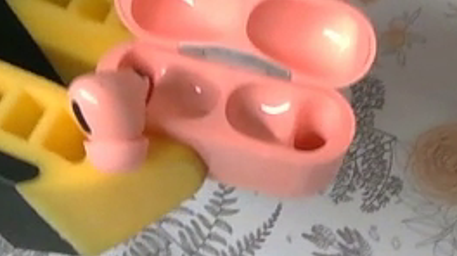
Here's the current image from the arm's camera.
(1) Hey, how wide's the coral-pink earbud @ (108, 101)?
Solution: approx. 1.4 cm
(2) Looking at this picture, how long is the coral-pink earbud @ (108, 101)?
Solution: approx. 2.2 cm
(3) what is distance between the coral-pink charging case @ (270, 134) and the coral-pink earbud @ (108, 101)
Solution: approx. 4.0 cm
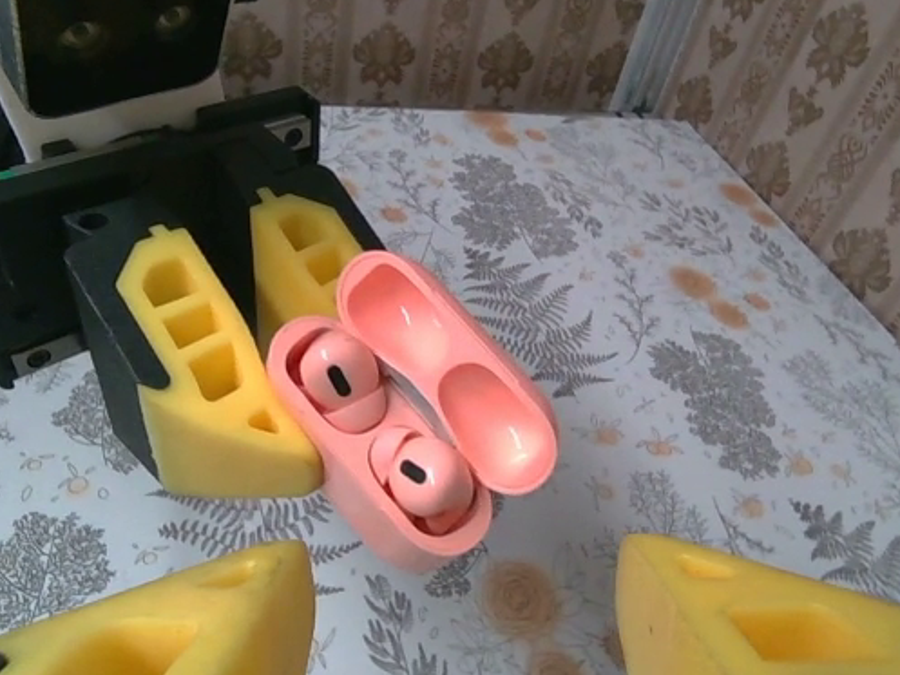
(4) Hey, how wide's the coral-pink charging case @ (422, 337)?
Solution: approx. 5.5 cm
